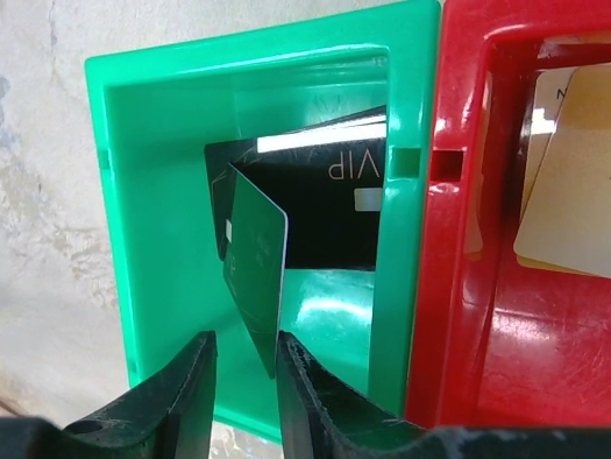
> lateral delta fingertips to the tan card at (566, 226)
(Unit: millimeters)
right: 94 mm
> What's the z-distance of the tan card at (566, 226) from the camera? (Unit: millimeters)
131 mm
